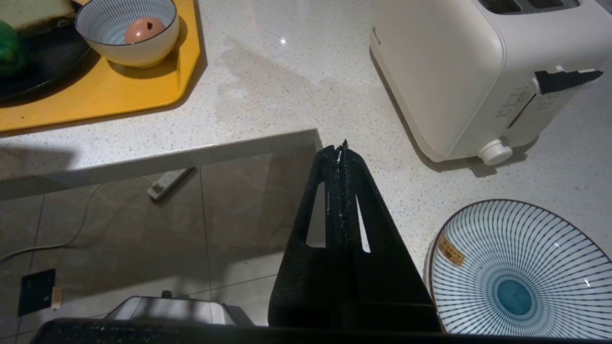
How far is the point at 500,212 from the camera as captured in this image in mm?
324

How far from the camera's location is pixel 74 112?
38.2cm

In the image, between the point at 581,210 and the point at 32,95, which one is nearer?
the point at 581,210

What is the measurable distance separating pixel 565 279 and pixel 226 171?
1179mm

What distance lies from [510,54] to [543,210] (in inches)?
7.02

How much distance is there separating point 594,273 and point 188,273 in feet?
3.613

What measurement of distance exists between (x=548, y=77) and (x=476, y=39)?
0.065 meters

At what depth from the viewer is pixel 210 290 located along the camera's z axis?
107.9cm

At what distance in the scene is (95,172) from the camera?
35.6 centimetres

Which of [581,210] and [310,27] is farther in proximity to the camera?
[310,27]

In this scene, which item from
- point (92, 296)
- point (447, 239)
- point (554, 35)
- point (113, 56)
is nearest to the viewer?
point (554, 35)

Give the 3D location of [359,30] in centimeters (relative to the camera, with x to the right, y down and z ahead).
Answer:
(7.9, -21.9, 47.5)

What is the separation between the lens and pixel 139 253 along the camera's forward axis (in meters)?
1.125

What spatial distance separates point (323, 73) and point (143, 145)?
0.250 m

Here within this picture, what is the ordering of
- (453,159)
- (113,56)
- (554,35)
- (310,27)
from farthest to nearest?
(310,27)
(113,56)
(453,159)
(554,35)

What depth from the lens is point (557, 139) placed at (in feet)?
1.321

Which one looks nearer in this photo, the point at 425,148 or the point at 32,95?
the point at 425,148

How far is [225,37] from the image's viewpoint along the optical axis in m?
0.456

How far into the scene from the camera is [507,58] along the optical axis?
23.5 centimetres

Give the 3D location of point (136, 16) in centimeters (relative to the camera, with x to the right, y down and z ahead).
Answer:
(-23.6, -21.6, 42.2)

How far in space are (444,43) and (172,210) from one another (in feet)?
3.846

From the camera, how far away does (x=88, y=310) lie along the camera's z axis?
1024 millimetres

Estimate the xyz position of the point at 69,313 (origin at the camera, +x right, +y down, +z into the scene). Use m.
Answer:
(-0.789, 0.462, 1.009)
